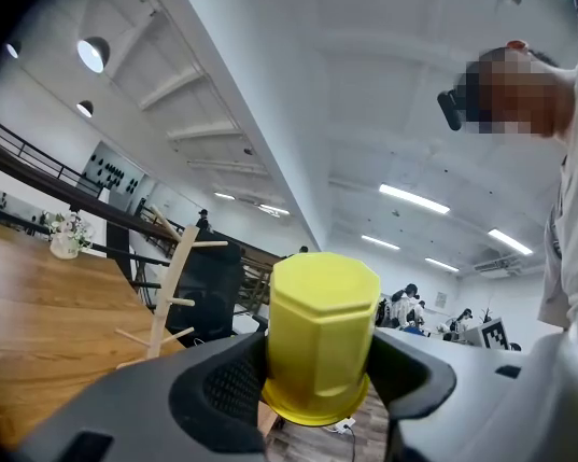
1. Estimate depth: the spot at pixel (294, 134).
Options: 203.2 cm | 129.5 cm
203.2 cm
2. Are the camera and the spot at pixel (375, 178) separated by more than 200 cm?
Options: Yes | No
Yes
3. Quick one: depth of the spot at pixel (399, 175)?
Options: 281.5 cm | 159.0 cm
281.5 cm
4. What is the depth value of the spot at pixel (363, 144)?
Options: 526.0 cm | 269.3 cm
269.3 cm
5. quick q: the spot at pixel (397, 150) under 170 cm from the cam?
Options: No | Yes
No
